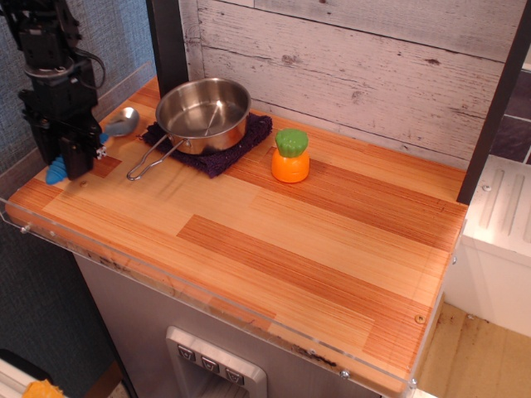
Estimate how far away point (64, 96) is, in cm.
44.1
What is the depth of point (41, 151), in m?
0.49
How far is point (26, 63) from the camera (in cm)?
42.9
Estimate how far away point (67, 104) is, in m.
0.45
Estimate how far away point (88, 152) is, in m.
0.46
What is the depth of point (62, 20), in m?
0.40
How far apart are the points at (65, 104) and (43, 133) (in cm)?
5.1
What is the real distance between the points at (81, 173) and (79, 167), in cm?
0.9
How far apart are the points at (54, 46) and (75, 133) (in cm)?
8.0
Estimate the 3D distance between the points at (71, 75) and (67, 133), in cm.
5.7
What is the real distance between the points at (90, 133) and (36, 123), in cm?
7.0
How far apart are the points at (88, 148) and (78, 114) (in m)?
0.03
